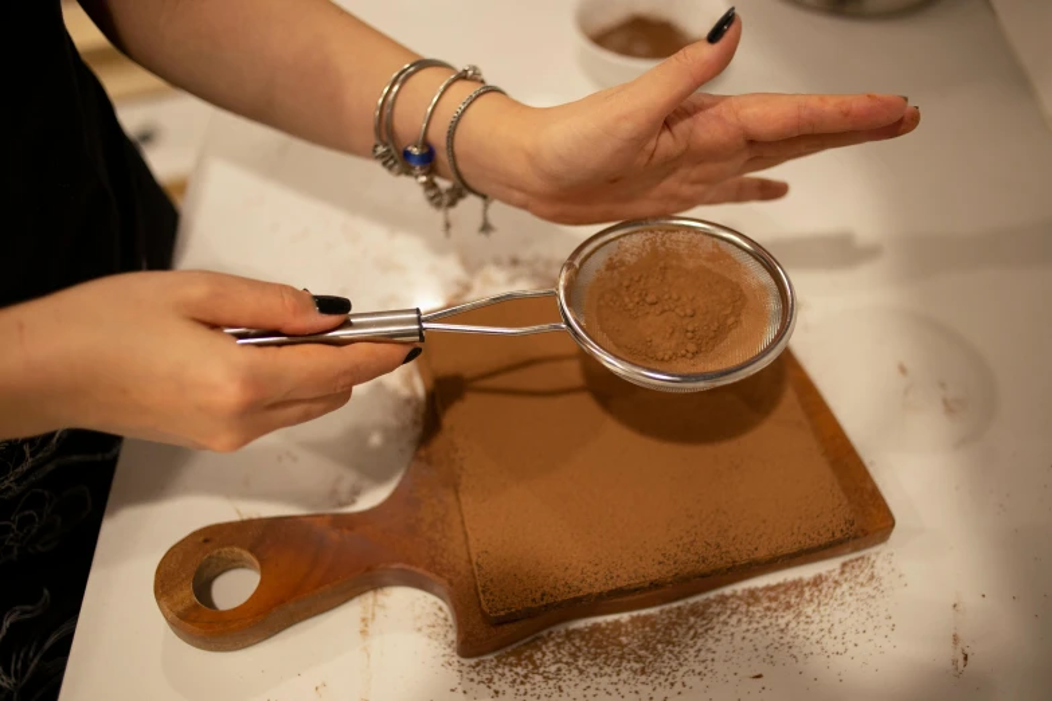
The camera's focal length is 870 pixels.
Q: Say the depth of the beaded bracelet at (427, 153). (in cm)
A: 37.9 centimeters
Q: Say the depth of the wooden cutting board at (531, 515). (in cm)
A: 33.7 centimeters
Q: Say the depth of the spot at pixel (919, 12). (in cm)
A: 52.3 centimeters
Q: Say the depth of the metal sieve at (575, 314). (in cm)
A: 34.7 centimeters
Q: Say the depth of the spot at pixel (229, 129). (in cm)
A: 48.2 centimeters
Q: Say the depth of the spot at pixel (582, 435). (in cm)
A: 35.4 centimeters
